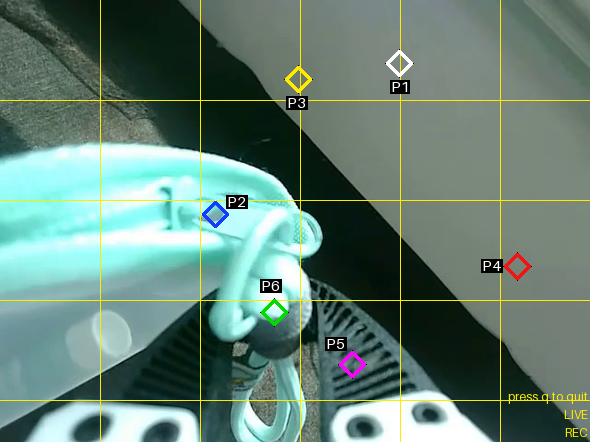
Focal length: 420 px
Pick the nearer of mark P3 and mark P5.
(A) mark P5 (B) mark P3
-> A
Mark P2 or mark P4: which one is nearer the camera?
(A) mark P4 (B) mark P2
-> B
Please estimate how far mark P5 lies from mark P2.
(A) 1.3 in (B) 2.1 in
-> B
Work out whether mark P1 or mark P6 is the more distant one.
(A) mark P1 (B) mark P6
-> A
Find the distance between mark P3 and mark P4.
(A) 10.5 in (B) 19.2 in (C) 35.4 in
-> A
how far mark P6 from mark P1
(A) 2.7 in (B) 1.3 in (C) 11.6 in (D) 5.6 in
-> C
